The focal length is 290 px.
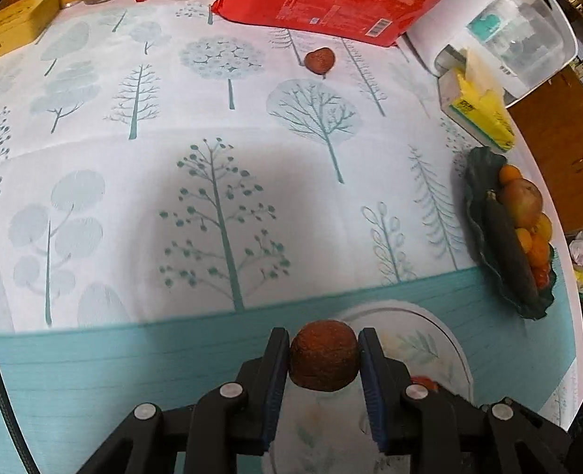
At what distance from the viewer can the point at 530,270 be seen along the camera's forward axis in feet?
0.826

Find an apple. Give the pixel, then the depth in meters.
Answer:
(522, 201), 0.272 meters

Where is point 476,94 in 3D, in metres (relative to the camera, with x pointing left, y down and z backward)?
(-0.263, -0.220, -0.323)

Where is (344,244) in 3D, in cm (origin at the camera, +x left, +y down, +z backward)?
(-3.9, 0.5, -21.3)

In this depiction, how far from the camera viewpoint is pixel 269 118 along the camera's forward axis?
0.234 meters

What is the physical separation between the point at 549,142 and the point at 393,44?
1.686m

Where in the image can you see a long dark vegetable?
(506, 239)

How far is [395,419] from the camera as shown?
0.063m

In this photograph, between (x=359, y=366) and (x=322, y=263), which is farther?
(x=322, y=263)

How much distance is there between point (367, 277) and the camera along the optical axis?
8.28 inches

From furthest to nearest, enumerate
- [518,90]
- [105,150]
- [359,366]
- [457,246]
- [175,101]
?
[518,90] → [457,246] → [175,101] → [105,150] → [359,366]

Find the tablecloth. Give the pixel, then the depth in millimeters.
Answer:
[86,368], 125 millimeters

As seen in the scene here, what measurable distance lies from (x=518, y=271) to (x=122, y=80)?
1.479 feet

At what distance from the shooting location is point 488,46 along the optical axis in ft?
1.009

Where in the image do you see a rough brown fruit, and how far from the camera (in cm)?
(324,361), 10.3 cm

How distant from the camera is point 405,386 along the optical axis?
7.7cm

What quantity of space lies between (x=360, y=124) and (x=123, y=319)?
0.874ft

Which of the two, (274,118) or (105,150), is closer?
(105,150)

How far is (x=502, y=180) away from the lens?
321 mm

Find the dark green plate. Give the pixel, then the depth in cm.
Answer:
[478, 208], 27.8 cm

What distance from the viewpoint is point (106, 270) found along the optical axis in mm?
151

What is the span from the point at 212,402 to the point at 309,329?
2.11 inches
